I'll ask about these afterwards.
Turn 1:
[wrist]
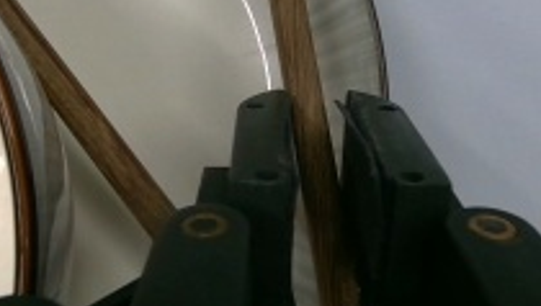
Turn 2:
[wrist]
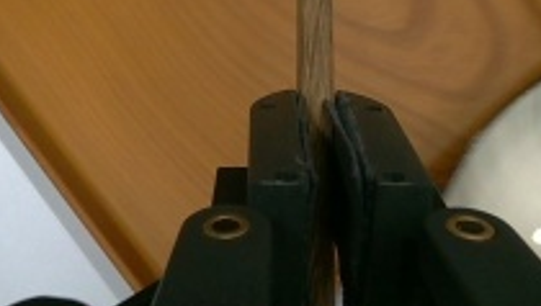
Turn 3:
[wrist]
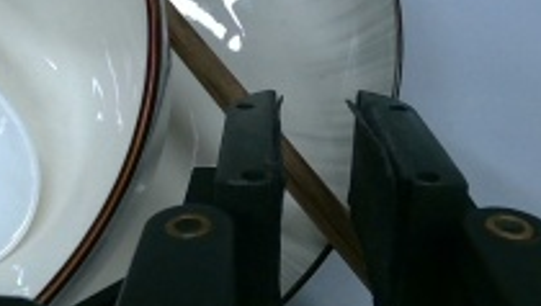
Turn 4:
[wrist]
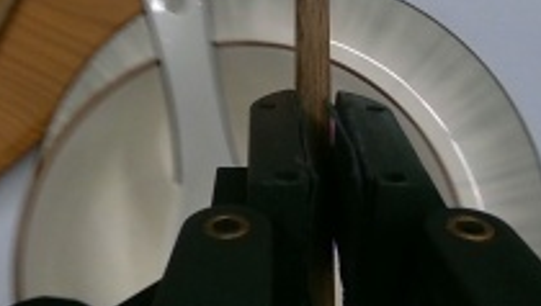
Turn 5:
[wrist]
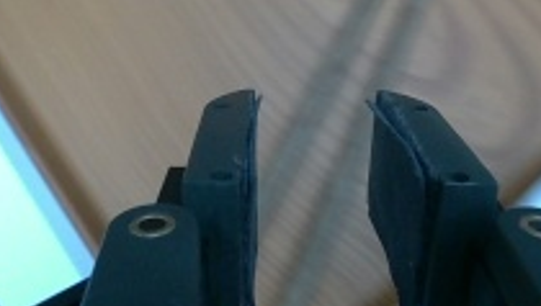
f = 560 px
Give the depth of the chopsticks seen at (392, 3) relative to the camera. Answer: approx. 7.7 in
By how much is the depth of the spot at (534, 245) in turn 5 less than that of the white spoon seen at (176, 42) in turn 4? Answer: 3.1 in
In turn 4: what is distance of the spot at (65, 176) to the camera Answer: approx. 5.6 in
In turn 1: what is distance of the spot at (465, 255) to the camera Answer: approx. 2.6 in
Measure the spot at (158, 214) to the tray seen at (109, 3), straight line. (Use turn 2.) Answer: approx. 3.1 in
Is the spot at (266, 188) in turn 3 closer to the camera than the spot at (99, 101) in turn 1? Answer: yes
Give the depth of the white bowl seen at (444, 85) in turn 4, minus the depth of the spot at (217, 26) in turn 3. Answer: 2.4 in
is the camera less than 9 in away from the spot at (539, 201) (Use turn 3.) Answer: yes
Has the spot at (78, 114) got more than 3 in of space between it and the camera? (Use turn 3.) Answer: yes
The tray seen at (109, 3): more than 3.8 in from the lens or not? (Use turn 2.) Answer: yes
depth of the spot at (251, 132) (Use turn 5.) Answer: approx. 3.6 in
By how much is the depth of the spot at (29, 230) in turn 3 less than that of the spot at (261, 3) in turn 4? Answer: 3.3 in
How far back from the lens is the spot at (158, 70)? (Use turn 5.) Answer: approx. 7.2 in
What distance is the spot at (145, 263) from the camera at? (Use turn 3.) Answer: approx. 2.6 in
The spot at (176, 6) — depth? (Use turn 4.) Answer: approx. 5.6 in
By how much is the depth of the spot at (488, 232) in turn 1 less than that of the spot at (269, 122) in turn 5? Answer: 4.2 in
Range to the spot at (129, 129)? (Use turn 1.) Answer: approx. 5.1 in
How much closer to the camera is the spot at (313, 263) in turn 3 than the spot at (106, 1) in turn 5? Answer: 3.2 in
